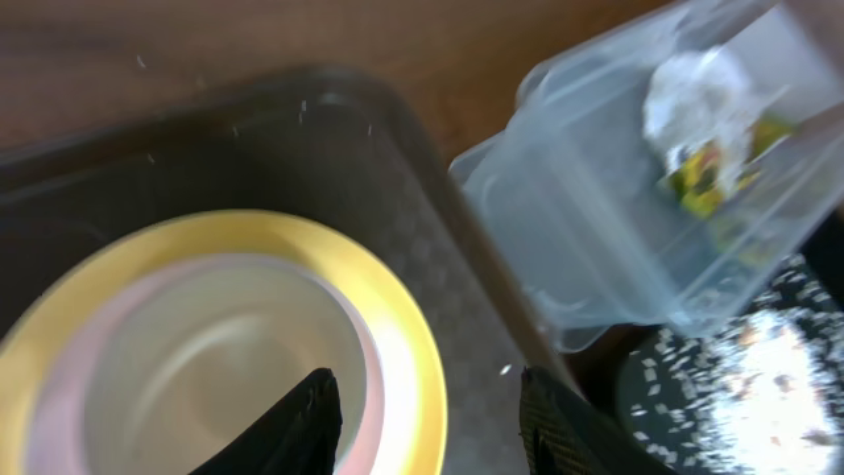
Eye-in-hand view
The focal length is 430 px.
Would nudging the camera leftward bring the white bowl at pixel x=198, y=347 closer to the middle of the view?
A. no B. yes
B

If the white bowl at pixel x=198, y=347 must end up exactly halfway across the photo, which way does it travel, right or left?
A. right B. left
A

